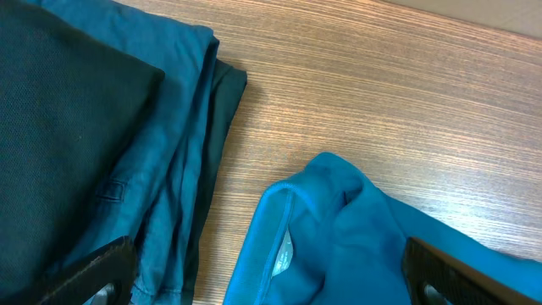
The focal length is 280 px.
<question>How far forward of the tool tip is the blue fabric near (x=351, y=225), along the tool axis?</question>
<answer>The blue fabric near (x=351, y=225): 13.0 cm.</answer>
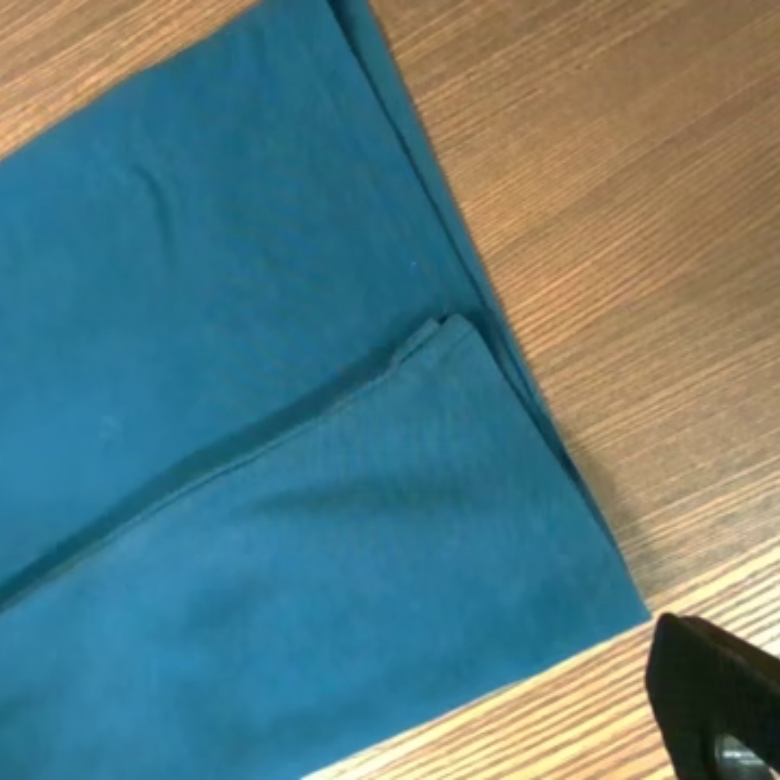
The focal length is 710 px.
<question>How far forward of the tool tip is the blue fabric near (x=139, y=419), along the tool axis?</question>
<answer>The blue fabric near (x=139, y=419): 23.7 cm.</answer>
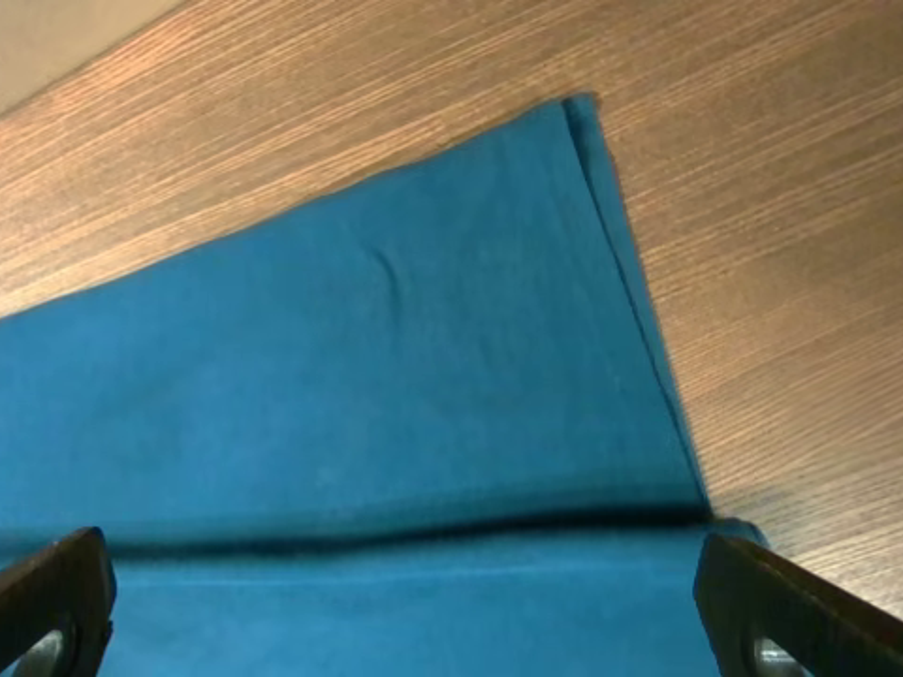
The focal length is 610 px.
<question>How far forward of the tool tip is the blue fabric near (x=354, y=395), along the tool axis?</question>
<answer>The blue fabric near (x=354, y=395): 22.6 cm.</answer>
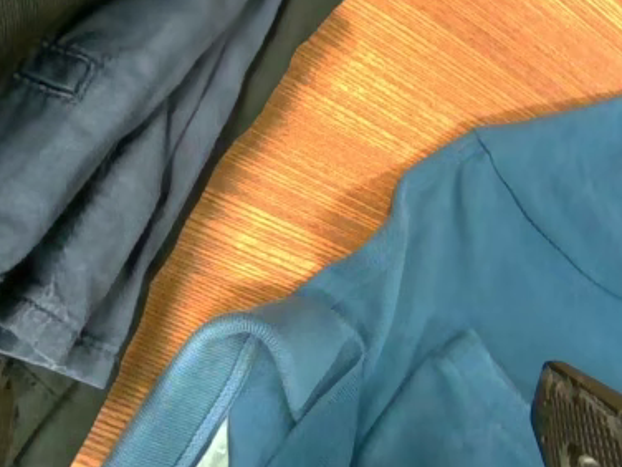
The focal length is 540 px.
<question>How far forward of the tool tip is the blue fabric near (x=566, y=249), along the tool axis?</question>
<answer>The blue fabric near (x=566, y=249): 19.7 cm.</answer>
